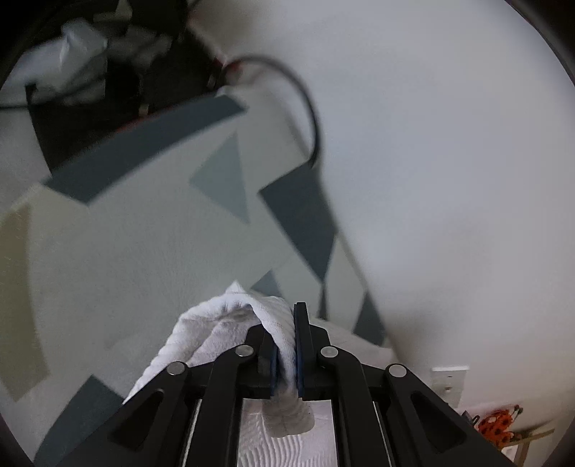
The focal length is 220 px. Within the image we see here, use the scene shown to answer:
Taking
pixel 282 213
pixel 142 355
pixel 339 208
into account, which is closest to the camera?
pixel 142 355

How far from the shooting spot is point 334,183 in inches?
8.66

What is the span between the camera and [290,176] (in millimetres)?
188

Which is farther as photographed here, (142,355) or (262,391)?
(142,355)

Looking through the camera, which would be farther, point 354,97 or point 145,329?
point 354,97

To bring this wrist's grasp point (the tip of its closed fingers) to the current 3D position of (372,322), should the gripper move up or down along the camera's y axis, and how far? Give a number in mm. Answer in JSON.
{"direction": "down", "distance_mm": 71}

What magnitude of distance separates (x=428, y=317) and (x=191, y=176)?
0.326 meters

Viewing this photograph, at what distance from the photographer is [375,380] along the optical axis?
2.59 inches

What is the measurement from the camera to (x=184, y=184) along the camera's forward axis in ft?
0.383

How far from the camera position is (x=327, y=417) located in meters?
0.158

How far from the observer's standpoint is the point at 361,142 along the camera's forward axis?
0.582 feet

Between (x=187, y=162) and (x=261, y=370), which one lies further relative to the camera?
(x=187, y=162)

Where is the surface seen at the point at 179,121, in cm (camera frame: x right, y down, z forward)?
(-6.8, -8.0, 11.3)

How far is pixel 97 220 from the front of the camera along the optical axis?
3.21 inches

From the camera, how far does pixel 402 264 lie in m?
0.233

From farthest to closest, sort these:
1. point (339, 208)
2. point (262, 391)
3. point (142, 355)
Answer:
point (339, 208) > point (142, 355) > point (262, 391)

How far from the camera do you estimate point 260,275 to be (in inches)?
5.98

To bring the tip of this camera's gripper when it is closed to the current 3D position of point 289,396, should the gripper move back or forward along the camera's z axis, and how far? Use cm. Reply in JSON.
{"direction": "back", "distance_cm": 4.7}

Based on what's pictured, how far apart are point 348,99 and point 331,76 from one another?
2.5cm

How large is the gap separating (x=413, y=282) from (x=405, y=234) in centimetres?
7.2

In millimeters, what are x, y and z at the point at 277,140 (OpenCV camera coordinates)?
(-7, -92, 178)

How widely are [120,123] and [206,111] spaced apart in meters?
0.067

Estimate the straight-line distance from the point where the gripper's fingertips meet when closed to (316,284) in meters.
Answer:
0.072

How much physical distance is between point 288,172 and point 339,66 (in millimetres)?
108

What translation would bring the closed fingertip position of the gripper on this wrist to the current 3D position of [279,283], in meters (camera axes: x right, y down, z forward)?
(-0.005, -0.007, 0.033)

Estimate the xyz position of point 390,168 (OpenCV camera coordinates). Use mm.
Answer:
(96, -71, 178)

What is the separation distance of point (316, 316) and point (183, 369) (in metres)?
0.140
